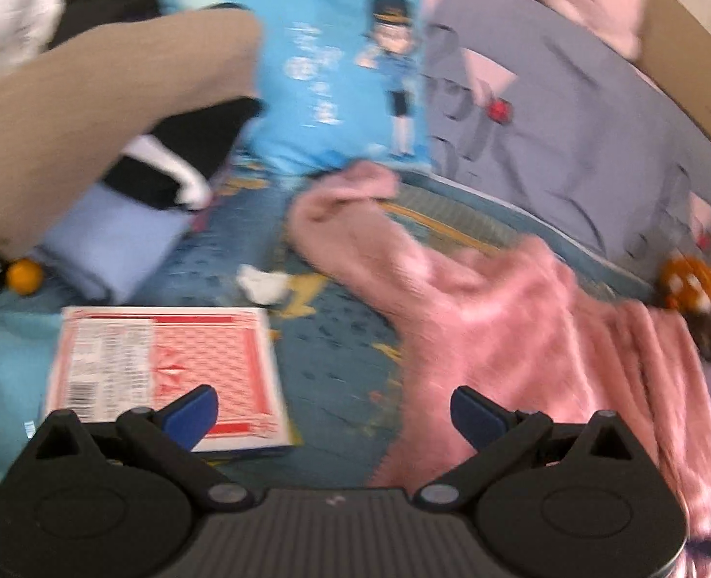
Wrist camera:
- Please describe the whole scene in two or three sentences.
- A patterned blue fabric surface is strewn with a fluffy pink textile, a flat red-and-white box and a small crumpled white item. Behind them are a bright blue item with a cartoon figure in uniform and a grey patterned fabric, while beige, black and light blue fabrics lie to the left. The black jaws of a gripper, with dark blue pads, extend into view from the bottom.
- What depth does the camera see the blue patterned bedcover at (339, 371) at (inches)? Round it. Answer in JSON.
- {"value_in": 12}
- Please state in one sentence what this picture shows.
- The picture shows a gripper with two black jaws in front of a cluttered, fabric-covered surface holding a fluffy pink textile, a red-and-white box and various other soft items.
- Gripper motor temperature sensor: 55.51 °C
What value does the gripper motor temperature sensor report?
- 55.51 °C
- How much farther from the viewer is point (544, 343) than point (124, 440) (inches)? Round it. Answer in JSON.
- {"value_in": 10}
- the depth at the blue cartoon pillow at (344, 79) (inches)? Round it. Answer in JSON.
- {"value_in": 18}
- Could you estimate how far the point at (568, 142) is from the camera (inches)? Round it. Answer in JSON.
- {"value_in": 22}
